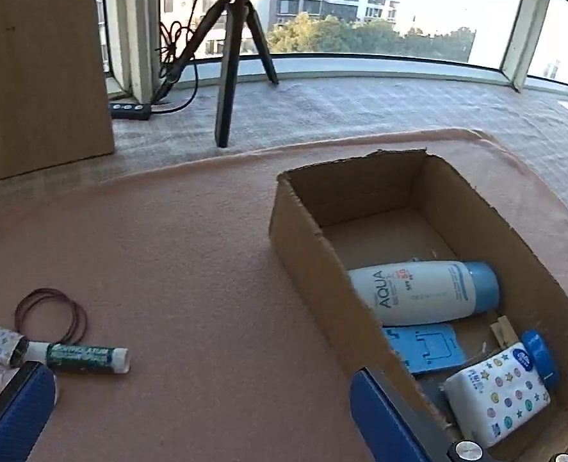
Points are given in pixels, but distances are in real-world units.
### need distance pixel [314, 233] to pixel [420, 194]
Approx. 17.5 centimetres

### When you look at this photo, can you tell me which of the two, pixel [327, 111] or pixel [491, 114], is positioned farther away from the camera that took it?
Pixel [491, 114]

### depth check: pixel [314, 233] vs pixel [420, 194], which is farther
Pixel [420, 194]

### Checking: how far is pixel [210, 61] from my camera right now?
Approx. 53.3 centimetres

### How far do you reckon pixel [337, 218] is from pixel [210, 61]?
Approx. 34.0 centimetres

